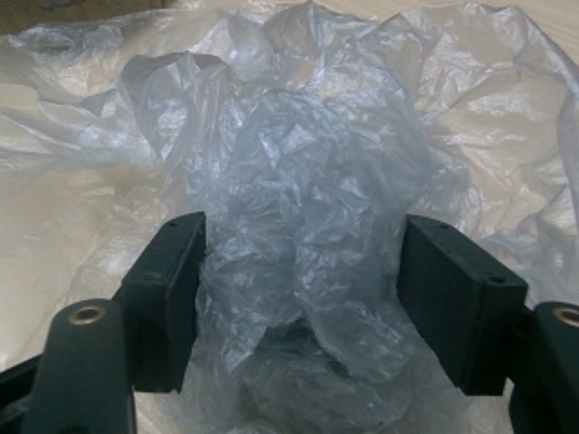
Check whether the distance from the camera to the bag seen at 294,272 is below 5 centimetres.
No

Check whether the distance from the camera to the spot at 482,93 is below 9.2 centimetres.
No

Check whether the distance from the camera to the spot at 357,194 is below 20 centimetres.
Yes

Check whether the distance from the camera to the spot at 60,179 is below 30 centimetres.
Yes

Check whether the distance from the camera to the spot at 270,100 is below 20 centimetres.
Yes

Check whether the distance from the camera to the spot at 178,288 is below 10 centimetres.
Yes

